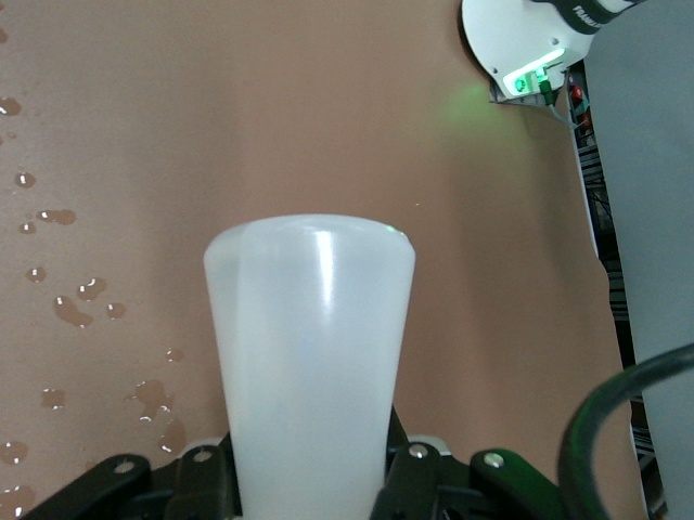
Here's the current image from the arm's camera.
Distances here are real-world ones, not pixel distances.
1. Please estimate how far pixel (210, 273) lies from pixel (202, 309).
0.217 m
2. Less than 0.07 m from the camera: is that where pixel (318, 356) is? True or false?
False
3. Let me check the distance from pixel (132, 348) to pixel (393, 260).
0.253 m
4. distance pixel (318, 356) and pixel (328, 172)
0.317 m
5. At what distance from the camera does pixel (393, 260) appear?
0.130 m
